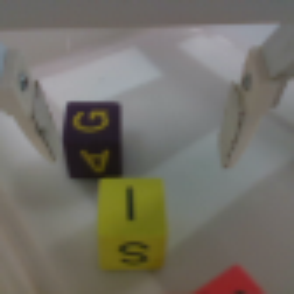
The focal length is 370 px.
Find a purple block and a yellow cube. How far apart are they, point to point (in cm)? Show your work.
Purple block: at (92, 131), depth ≈ 21.4 cm
Yellow cube: at (131, 218), depth ≈ 17.6 cm
Offset across the image ≈ 5.0 cm
Depth offset = 21.4 - 17.6 = 3.8 cm
Distance = √(offset across the image² + depth offset²) = √(5.0² + 3.8²) = 6.3 cm
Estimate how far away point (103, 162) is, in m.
0.22
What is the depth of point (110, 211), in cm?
17.8
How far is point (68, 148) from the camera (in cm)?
21.2
